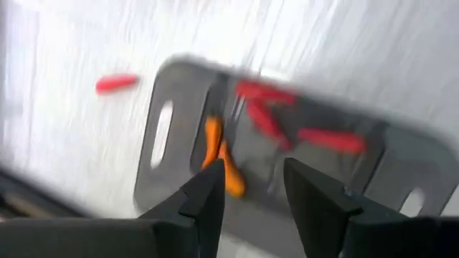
sideways move needed to align with the dark grey basket at pixel 161,136?

Left 9.0 cm.

